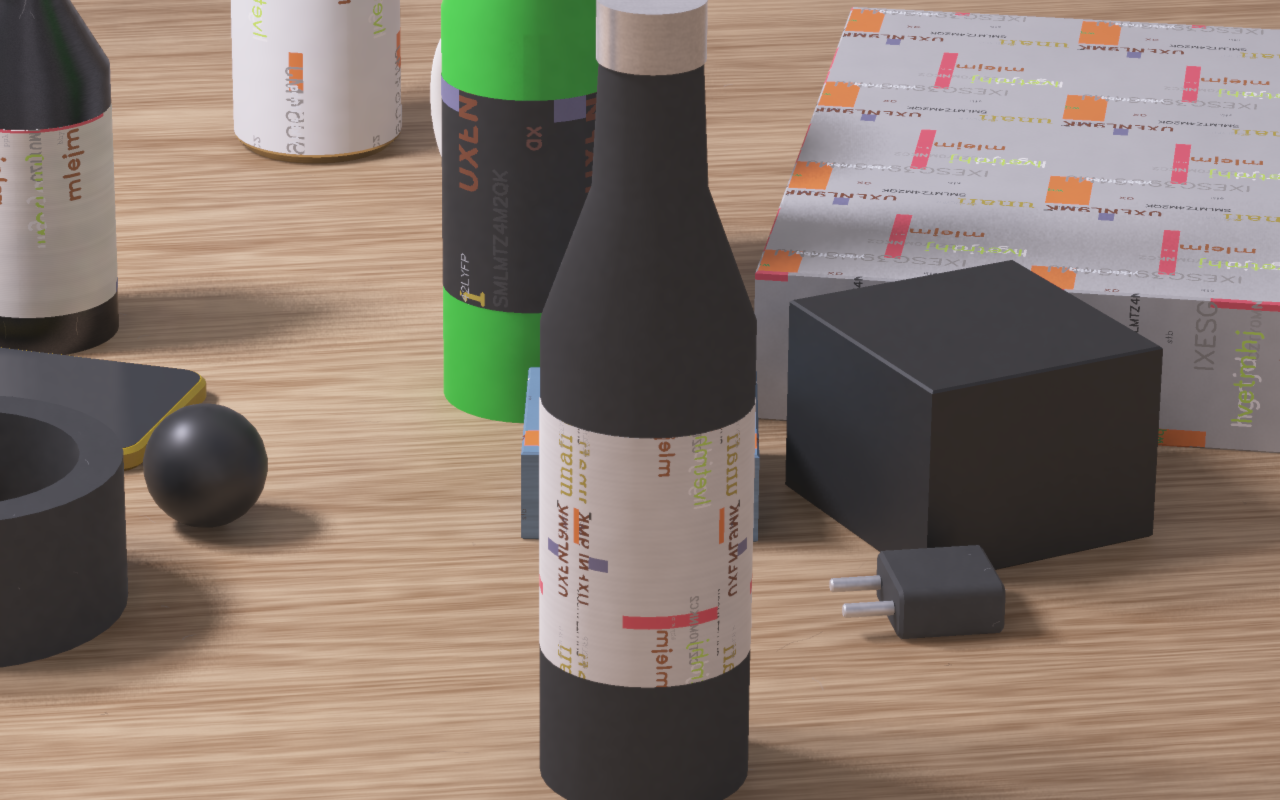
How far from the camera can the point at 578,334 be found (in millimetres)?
1278

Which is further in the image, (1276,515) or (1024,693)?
(1276,515)

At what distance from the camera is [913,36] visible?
181.7 cm

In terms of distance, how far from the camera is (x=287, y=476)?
5.074 feet

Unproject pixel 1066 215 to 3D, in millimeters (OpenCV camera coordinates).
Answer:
(148, -64, 1629)

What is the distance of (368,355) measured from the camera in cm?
164.8

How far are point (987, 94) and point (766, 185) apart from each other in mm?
108

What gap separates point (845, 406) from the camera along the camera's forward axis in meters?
1.496

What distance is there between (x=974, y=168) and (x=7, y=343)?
347 mm

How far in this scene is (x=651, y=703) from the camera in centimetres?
131.0

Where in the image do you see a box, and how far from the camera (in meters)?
[973,415], 1.456 meters

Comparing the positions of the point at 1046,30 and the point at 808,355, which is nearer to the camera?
the point at 808,355

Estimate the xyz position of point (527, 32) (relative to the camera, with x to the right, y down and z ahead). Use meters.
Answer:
(-0.037, -0.120, 1.539)

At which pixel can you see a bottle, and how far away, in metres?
(647, 444), 1.280 metres

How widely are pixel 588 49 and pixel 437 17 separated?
0.472m

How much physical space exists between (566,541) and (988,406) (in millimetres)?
205

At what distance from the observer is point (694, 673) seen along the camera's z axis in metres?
1.310

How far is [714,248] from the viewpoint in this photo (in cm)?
127.9

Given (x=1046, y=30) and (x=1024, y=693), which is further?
(x=1046, y=30)
